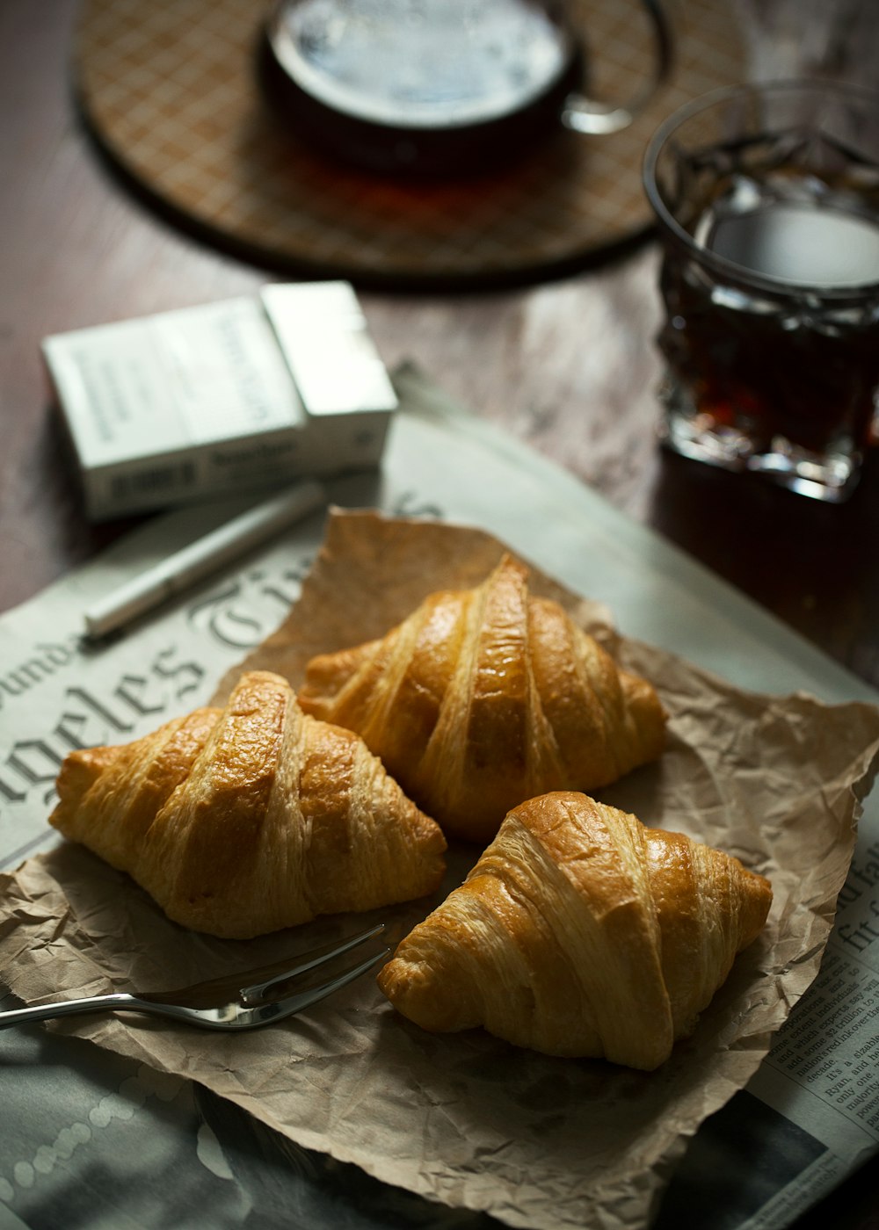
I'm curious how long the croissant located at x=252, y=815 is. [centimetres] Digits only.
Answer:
8.9
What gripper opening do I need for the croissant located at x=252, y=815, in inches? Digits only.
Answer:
2.4
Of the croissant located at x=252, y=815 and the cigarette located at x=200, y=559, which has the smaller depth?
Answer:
croissant
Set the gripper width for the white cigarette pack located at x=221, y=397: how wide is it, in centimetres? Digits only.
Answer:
5.2
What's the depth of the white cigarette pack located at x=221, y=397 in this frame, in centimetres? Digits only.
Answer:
53.5
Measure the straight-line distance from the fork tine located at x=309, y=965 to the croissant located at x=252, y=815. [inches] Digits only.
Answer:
1.4
